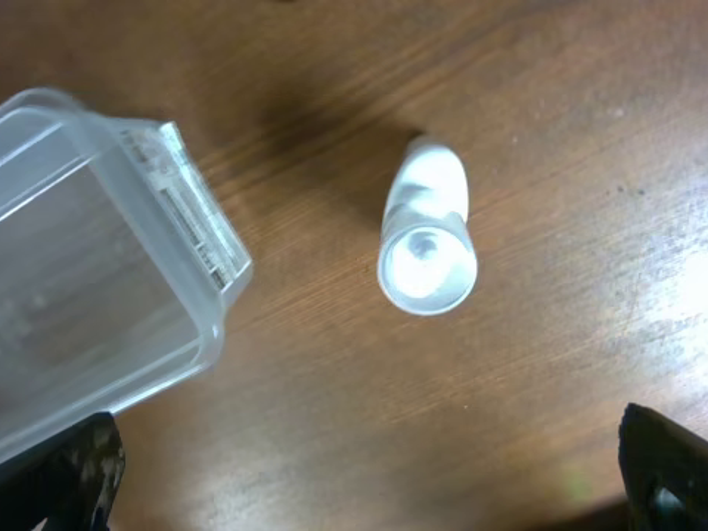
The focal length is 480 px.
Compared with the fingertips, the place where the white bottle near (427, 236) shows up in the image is higher.
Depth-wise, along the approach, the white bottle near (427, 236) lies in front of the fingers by 63 mm.
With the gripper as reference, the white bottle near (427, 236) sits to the right.
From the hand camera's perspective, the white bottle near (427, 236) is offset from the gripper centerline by 19 mm up.
